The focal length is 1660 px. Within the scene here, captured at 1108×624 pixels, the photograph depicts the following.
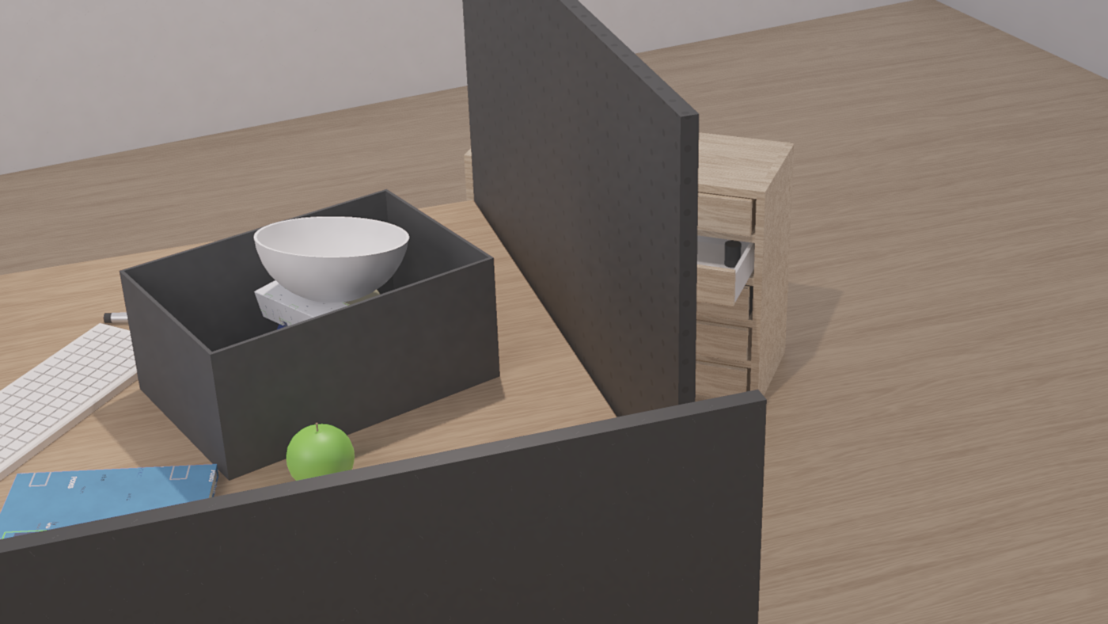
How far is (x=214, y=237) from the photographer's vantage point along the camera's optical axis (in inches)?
174.79

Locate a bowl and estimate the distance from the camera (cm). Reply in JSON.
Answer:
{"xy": [331, 241], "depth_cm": 213.2}

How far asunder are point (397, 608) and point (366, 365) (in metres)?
0.493

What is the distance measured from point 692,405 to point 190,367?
25.90 inches

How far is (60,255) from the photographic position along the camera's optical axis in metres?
4.375

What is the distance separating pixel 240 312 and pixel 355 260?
266mm

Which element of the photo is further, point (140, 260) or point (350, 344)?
point (140, 260)

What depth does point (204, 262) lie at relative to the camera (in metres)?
2.100

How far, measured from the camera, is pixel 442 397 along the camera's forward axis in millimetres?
2077

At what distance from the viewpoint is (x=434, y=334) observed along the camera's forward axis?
203.1cm

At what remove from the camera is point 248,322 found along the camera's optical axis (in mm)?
2174

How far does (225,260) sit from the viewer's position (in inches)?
83.36

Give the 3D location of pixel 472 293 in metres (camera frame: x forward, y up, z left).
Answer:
(2.041, 0.023, 0.101)

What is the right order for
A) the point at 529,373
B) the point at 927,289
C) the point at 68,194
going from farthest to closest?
the point at 68,194, the point at 927,289, the point at 529,373

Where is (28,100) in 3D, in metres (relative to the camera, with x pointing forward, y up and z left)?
(4.791, 0.611, 1.517)

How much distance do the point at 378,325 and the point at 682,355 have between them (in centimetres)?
39.9

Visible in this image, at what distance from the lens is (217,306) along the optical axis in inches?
84.09

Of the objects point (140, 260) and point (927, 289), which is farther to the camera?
point (927, 289)
